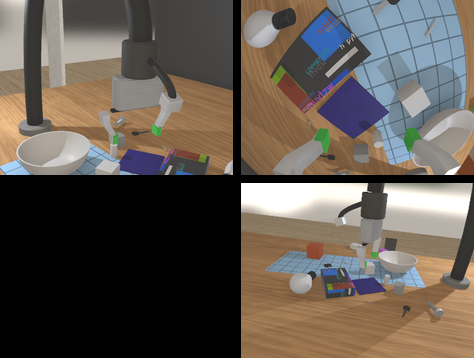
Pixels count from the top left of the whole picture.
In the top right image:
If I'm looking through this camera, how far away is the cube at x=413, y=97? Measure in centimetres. 14.8 centimetres
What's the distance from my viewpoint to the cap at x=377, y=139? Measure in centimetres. 18.9 centimetres
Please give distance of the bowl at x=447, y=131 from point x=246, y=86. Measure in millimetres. 478 millimetres
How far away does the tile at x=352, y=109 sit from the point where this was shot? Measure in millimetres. 194 millimetres
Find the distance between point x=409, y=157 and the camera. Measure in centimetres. 24.7 centimetres
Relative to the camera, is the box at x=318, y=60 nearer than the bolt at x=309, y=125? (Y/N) Y
